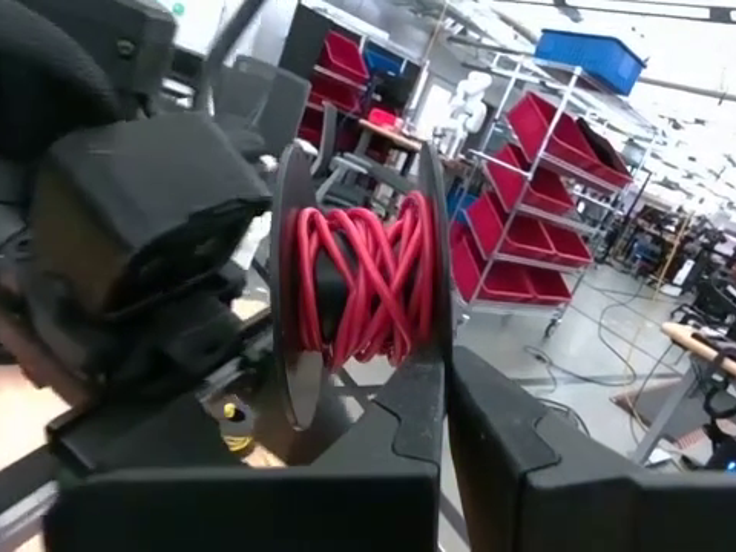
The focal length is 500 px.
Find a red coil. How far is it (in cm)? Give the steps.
Position in the image: (387, 319)
Edge pixels: (301, 281), (433, 281)
Apparent size = 433 - 301 = 132 px
Real size: about 3.0 cm
Distance = focal length * real size / apparent size = 500 * 3.0 / 132 = 11.4 cm
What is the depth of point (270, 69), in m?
2.943
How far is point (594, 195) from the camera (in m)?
3.543
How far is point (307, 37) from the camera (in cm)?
422.9
